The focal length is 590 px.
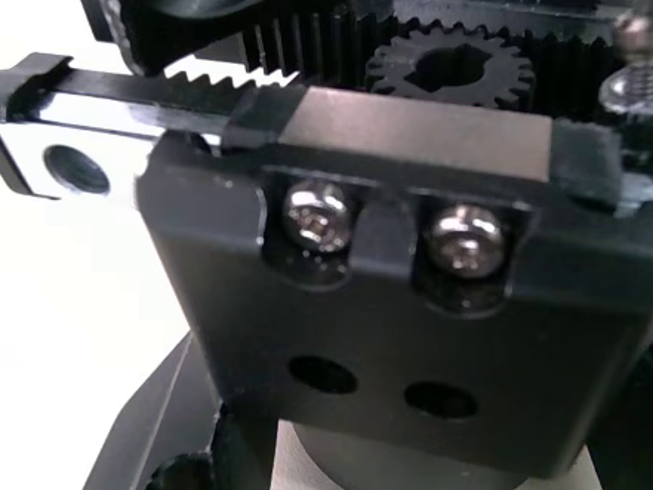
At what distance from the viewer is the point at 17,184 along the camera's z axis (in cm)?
6.3

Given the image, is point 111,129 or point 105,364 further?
point 105,364

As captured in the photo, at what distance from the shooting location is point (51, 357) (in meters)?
0.106

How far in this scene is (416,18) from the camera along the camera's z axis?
6.5cm

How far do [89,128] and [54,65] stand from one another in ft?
0.040

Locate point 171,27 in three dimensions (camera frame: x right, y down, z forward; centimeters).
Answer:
(-1.5, -2.1, 5.7)

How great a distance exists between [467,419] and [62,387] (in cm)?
7.7

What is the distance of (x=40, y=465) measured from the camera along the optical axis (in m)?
0.093

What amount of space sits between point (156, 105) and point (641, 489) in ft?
0.219

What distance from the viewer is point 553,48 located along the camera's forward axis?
6.0 cm

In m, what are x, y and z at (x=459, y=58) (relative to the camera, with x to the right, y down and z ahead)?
(0.014, -0.020, 0.061)

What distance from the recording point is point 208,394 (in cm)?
6.5

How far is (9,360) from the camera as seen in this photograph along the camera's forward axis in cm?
10.7

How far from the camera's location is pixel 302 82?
0.235ft

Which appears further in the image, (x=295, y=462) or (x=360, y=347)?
(x=295, y=462)

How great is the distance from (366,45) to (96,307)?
0.074m

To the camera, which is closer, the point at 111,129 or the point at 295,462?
the point at 111,129

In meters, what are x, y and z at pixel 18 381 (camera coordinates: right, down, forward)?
(-0.053, 0.023, 0.104)

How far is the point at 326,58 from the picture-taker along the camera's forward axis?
0.070 m

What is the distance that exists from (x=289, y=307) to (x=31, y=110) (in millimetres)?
34
